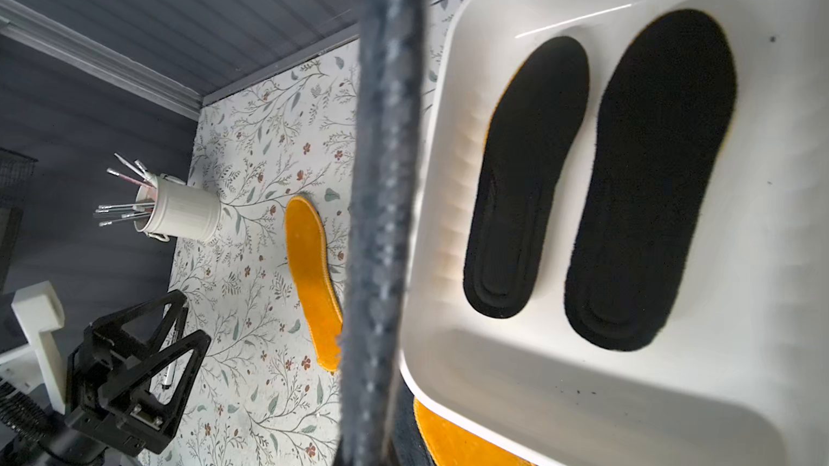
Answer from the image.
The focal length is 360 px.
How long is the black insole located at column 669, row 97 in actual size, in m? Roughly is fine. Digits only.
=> 0.23
